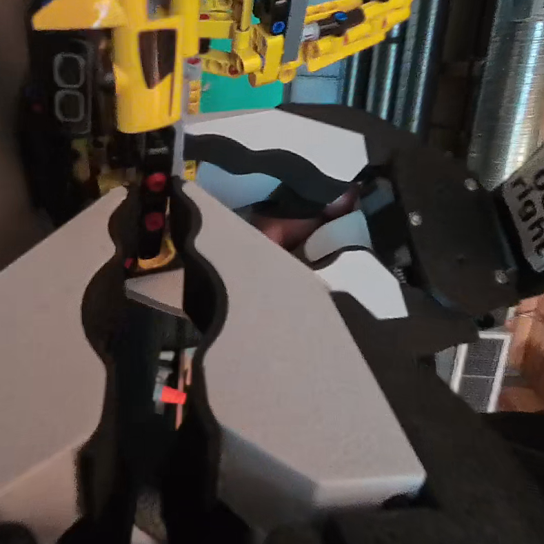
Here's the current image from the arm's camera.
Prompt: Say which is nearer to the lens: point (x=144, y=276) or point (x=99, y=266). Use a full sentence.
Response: Out of point (x=144, y=276) and point (x=99, y=266), closest to the camera is point (x=99, y=266).

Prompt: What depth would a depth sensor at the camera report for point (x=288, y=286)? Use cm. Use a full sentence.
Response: Point (x=288, y=286) sits 10 cm from the camera.

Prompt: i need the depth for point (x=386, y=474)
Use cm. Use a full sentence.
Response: The camera's distance to point (x=386, y=474) comes out to 7 cm.

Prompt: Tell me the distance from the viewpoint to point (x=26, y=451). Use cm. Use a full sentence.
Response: The camera sees point (x=26, y=451) at a depth of 7 cm.

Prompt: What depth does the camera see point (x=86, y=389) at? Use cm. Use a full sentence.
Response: Seen from the camera, point (x=86, y=389) lies at a depth of 7 cm.

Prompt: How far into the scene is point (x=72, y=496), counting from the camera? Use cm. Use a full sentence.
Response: Point (x=72, y=496) appears at a camera distance of 7 cm.

